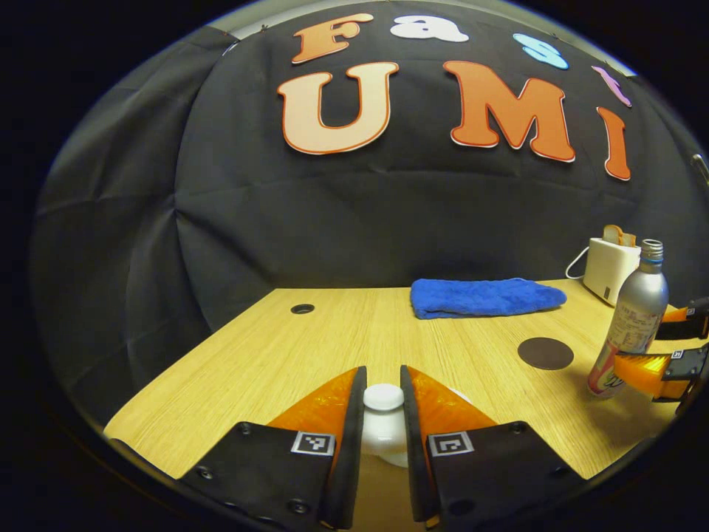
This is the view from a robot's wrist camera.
Q1. Give me the depth of the spot at column 467, row 134. Reply in plain English.
A1. The camera sees the spot at column 467, row 134 at a depth of 413 mm.

Q2. how far between the spot at column 385, row 414 and the spot at column 181, row 278
Reply in plain English.
A2. The real-world distance between the spot at column 385, row 414 and the spot at column 181, row 278 is approximately 679 mm.

Q3. Need depth of the spot at column 494, row 401 from the camera. Reply in plain English.
A3. Along the camera's viewing axis, the spot at column 494, row 401 is 192 mm out.

Q4. How distant is the spot at column 494, row 401 from the spot at column 399, row 148? Reply in plain English.
A4. The distance from the spot at column 399, row 148 to the spot at column 494, row 401 is 561 mm.

Q5. Judging by depth only, is the spot at column 181, row 278 nearer to the viewer than the spot at column 510, row 162? True or false?
A5. False.

Q6. Answer this for the image: the spot at column 385, row 414 closer to the camera than the spot at column 399, row 148? True or false?
A6. True.

Q7. distance from camera to the spot at column 371, row 210? Reply in plain English.
A7. Seen from the camera, the spot at column 371, row 210 lies at a depth of 541 mm.

